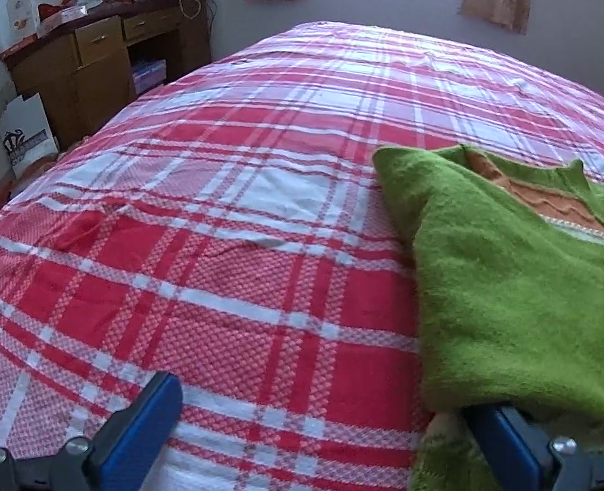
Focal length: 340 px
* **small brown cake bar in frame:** no
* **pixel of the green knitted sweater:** 561,311
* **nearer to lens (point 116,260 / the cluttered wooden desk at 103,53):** point 116,260
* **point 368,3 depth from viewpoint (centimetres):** 156.1
